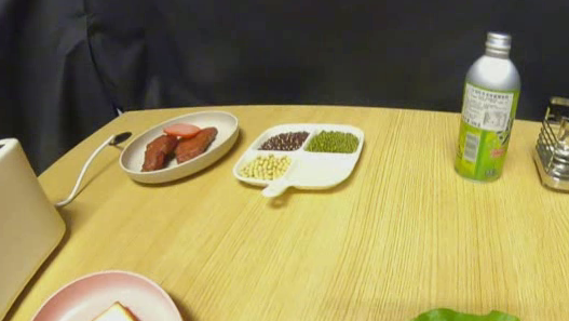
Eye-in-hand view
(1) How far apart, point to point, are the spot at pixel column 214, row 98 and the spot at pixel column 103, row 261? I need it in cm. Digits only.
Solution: 67.4
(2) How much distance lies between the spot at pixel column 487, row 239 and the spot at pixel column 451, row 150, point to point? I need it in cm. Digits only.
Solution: 18.5
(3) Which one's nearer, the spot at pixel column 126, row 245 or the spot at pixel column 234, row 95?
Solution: spot at pixel column 126, row 245
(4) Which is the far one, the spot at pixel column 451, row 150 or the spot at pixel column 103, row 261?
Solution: spot at pixel column 451, row 150
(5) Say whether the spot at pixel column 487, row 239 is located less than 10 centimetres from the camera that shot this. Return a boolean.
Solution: False
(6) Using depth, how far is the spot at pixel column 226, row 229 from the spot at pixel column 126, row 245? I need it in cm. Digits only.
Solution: 13.3
